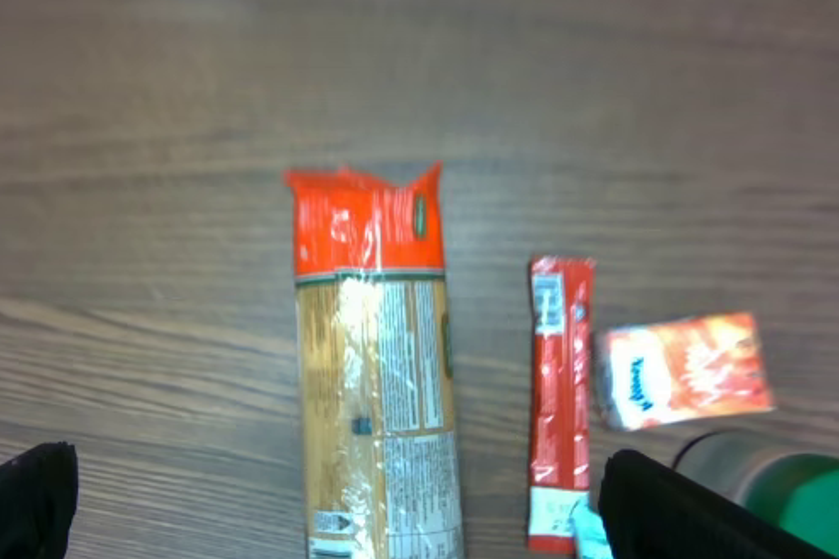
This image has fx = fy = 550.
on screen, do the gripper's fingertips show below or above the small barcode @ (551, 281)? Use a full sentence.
The gripper's fingertips appear below the small barcode @ (551, 281) in the shot.
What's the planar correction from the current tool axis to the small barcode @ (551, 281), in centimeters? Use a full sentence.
Aligning the claw with the small barcode @ (551, 281) in the gripper frame takes 11.6 cm to the right and 6.0 cm down.
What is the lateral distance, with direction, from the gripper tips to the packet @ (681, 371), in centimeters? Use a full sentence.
The TCP must translate sideways to align with the packet @ (681, 371), by 17.2 cm to the right.
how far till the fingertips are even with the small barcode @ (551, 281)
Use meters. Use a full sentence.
Along the tool axis, the small barcode @ (551, 281) sits beyond the tool tip by 0.206 m.
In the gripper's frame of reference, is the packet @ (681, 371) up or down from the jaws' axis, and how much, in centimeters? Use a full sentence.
The up/down move of the end effector in its own frame that lines it up with the packet @ (681, 371) is 8.9 cm down.
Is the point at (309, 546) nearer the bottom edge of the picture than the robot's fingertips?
Yes.
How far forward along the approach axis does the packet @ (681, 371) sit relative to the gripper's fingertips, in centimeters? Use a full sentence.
The forward distance from the fingertips along the gripper's pointing direction to the packet @ (681, 371) is 16.1 cm.
